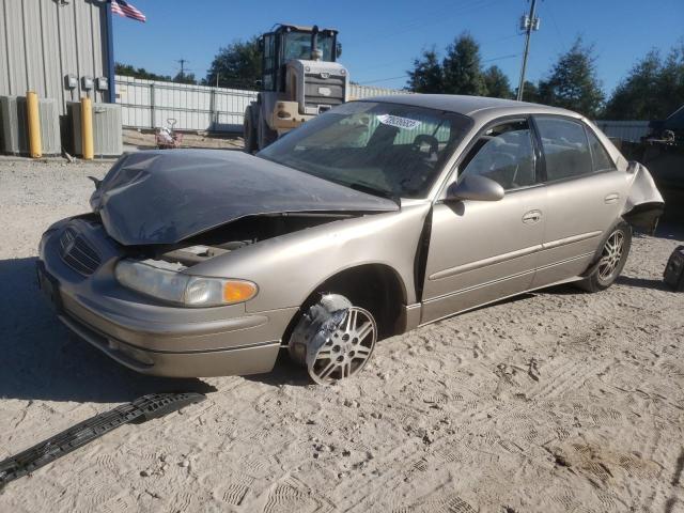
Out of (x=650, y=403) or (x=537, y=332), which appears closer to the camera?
(x=650, y=403)

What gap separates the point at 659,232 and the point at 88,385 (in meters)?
8.22

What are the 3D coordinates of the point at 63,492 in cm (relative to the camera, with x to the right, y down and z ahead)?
(-109, 92, 220)

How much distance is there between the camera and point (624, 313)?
4.70m

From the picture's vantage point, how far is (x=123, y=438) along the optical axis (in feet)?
8.34

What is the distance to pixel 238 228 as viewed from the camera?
3.13 m

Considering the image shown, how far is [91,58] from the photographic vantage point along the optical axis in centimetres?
1355

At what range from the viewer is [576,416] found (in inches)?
119

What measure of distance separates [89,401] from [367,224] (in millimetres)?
1697

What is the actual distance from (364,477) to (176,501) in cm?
78

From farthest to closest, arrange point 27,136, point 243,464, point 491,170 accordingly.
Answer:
point 27,136, point 491,170, point 243,464

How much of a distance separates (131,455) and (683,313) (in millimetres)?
4526

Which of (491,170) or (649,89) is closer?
(491,170)

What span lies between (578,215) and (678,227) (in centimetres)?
585

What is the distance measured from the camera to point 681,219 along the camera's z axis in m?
8.81

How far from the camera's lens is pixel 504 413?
3.01 metres

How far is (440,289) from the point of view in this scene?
3.51 meters

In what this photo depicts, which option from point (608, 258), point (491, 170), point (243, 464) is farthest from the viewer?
point (608, 258)

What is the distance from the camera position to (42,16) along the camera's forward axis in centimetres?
1248

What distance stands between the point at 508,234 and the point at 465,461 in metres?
1.70

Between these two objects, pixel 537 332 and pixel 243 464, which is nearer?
pixel 243 464

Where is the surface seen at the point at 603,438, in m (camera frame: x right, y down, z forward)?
(1.32, 0.92, 2.83)

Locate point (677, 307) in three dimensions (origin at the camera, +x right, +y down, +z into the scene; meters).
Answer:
(2.96, 0.45, 4.97)
